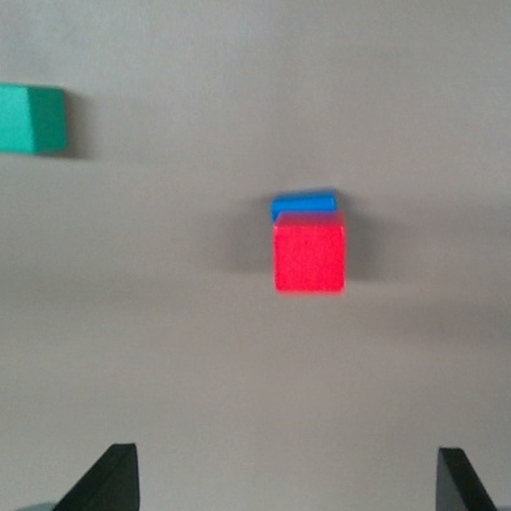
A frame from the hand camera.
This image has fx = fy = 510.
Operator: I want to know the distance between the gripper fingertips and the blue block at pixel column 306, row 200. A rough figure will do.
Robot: The fingertips are 26 cm from the blue block at pixel column 306, row 200.
